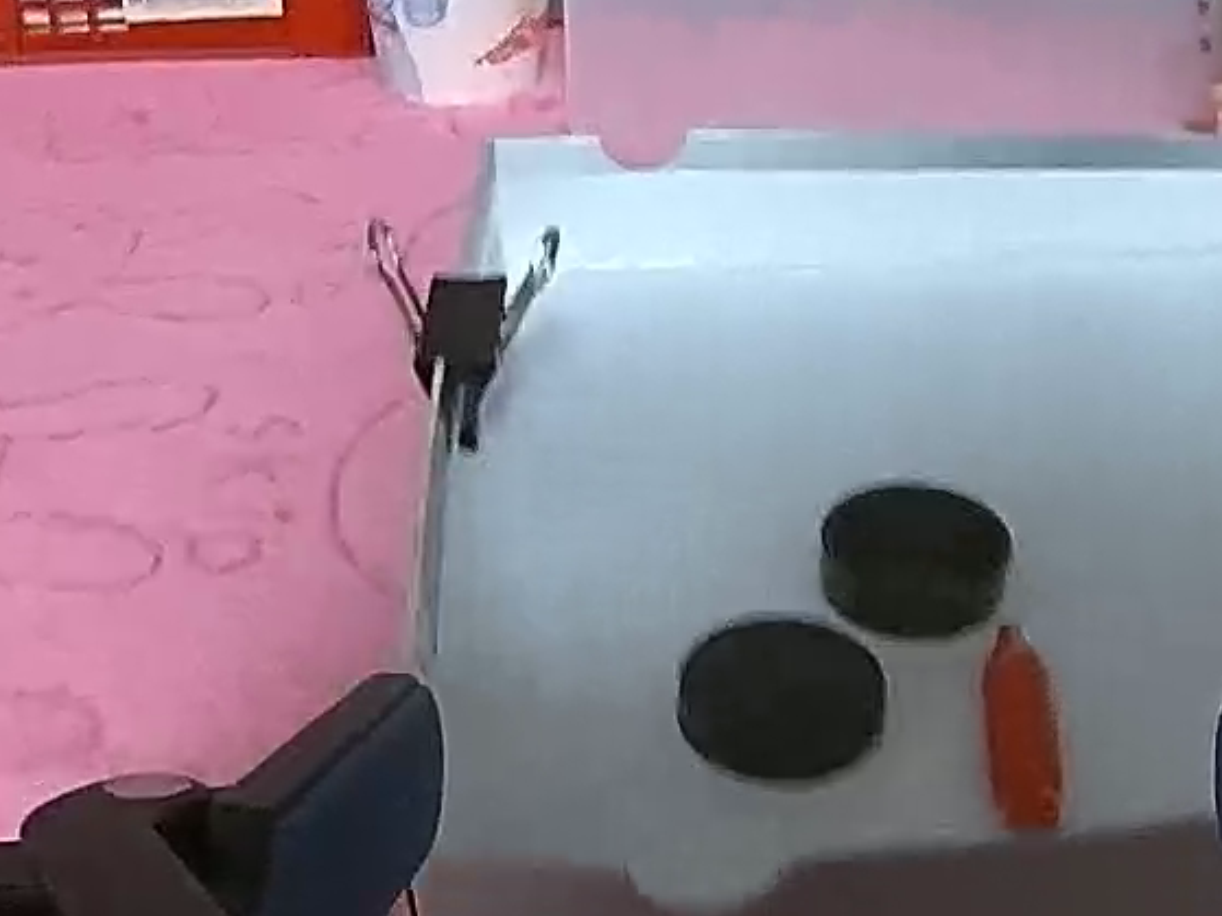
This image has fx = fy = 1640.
**Question:** Once the picture is given a quarter turn to the right, is the black binder clip located at (466, 318) positioned higher or lower than the black disc located at (781, 702)?
**Answer:** higher

**Question:** If the black binder clip located at (466, 318) and the black disc located at (781, 702) swapped places, which way would the black disc located at (781, 702) have to move across the image, right or left?
**Answer:** left

